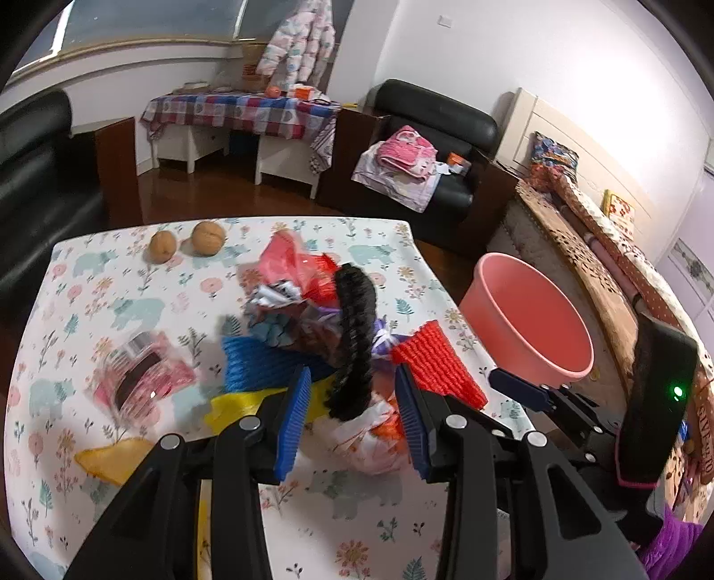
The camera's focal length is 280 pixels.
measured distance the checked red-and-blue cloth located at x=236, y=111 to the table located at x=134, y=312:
139.3 centimetres.
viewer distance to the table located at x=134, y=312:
19.3 centimetres.
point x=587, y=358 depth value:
27.3 centimetres.
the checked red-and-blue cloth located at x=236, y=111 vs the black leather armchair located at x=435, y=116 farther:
The black leather armchair.
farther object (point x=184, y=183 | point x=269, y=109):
Point x=184, y=183.
